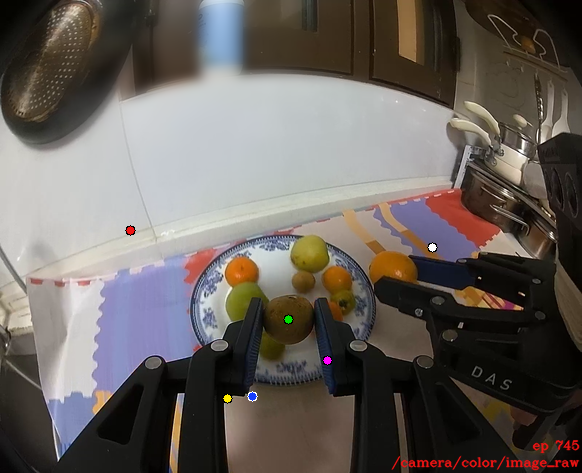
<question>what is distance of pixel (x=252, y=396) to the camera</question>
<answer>~17.1 cm</answer>
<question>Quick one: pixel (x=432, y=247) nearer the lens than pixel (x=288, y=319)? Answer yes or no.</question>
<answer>No</answer>
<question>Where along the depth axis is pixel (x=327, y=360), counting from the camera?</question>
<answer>~7.9 cm</answer>
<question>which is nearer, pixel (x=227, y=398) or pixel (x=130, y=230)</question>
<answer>Pixel (x=227, y=398)</answer>
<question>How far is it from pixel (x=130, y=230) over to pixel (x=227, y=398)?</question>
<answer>~25.6 cm</answer>
